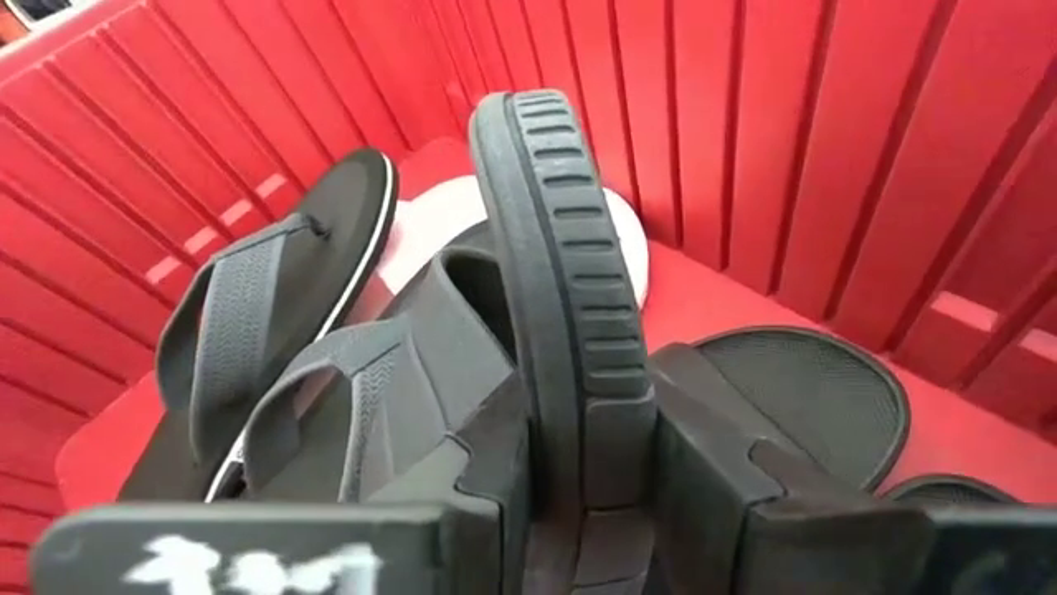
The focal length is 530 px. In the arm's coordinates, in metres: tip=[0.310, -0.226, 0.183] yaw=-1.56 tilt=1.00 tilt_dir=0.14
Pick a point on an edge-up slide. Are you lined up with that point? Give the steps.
Edge-up slide: at (562, 298)
Going straight down, the gripper lands at: (582, 391)
Error right in the picture: about 0.001 m
Error up in the picture: about -0.005 m (measured in the arm's xy plane; from this camera angle, the point appears above the landing spot)
Picture right, in the arm's axes = (cos(yaw), sin(yaw)) = (cos(-1.56), sin(-1.56)) = (0.011, -1.000)
Picture up, in the arm's axes = (-sin(yaw), cos(yaw)) = (1.000, 0.011)
Move = error right * picture right + error up * picture up = 0.001 * (0.011, -1.000) + (-0.005) * (1.000, 0.011) = (-0.005, -0.001) m
Goal = tip + move = (0.310, -0.226) + (-0.005, -0.001) = (0.305, -0.227) m
Length of the move = sqrt((-0.005)^2 + (-0.001)^2) = 0.005 m
Lined up (within 0.02 m)? 0.005 < 0.02, so yes
